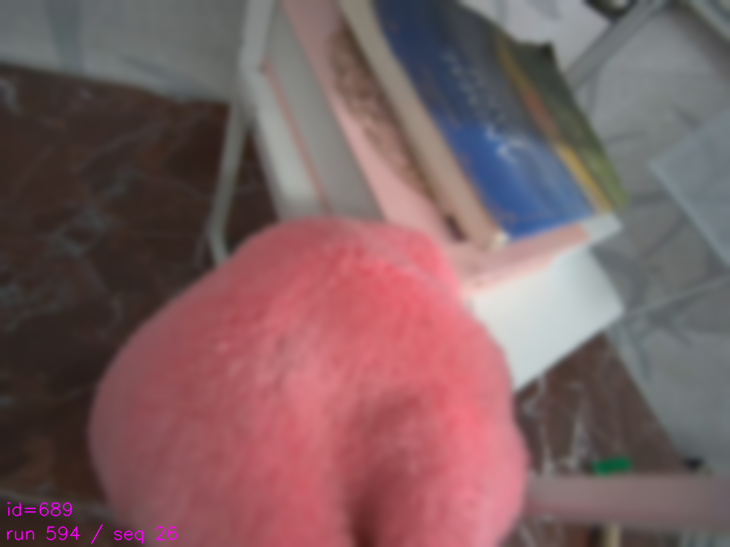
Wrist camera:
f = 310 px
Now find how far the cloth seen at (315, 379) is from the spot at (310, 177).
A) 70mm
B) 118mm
B
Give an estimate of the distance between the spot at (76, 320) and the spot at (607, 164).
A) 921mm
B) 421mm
B
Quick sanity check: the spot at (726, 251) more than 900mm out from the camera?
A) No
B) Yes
A
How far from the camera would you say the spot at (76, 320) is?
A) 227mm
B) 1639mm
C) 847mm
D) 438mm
A
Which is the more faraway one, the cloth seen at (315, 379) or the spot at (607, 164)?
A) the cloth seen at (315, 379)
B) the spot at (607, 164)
B
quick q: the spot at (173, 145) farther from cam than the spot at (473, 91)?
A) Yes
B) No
A
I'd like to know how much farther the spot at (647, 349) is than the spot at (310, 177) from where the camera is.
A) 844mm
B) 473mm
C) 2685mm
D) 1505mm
B
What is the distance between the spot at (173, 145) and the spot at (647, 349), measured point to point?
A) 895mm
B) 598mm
A
